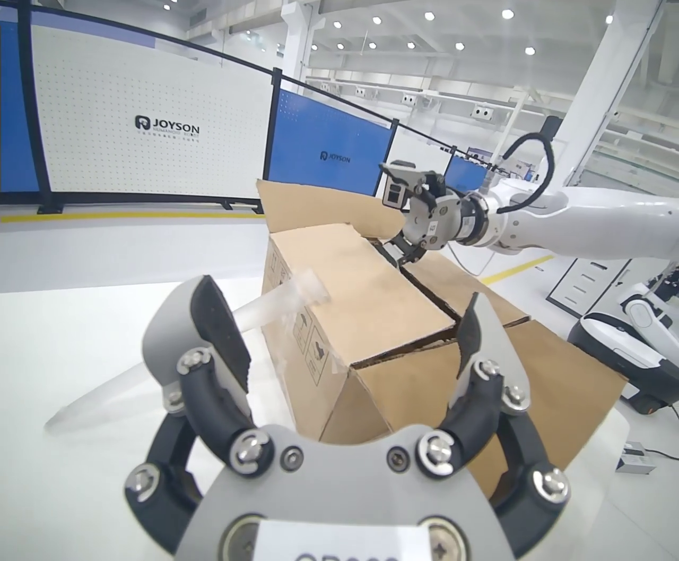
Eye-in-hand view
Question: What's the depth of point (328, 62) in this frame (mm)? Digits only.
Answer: 6287

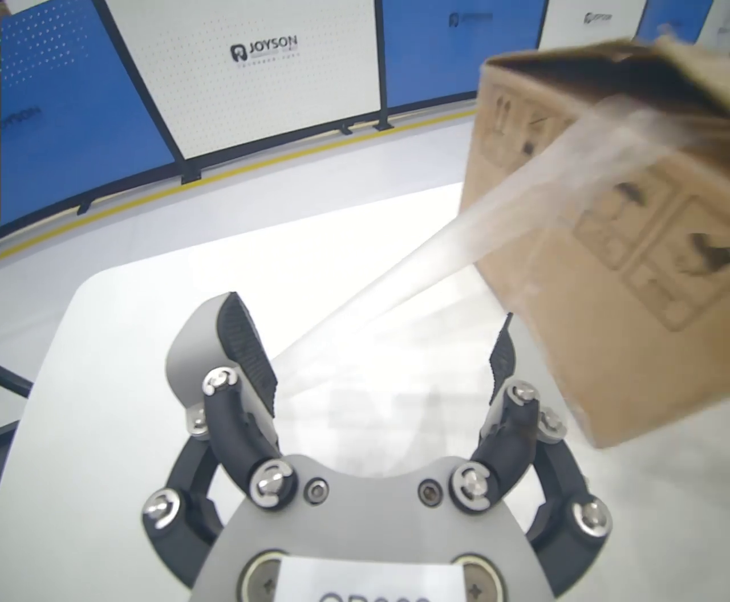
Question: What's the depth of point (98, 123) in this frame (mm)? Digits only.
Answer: 1391

